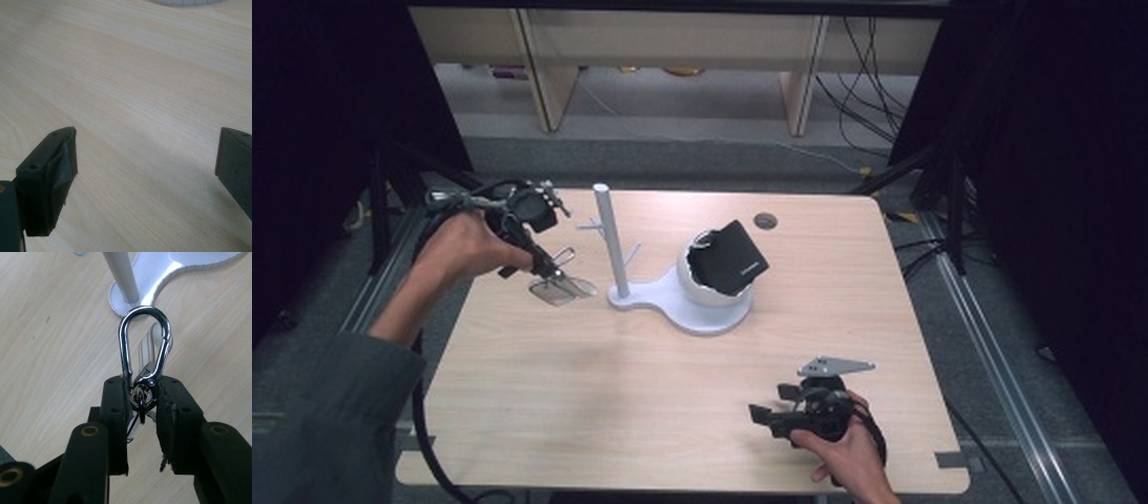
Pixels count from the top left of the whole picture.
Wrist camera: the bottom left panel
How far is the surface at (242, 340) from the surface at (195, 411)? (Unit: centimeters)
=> 24.7 cm
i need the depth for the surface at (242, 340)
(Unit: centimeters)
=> 28.6 cm
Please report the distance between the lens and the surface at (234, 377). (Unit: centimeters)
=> 28.8 cm
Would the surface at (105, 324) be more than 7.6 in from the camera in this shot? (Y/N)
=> Y
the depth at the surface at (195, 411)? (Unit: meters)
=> 0.078 m
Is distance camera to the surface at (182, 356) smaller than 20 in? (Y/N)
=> Y
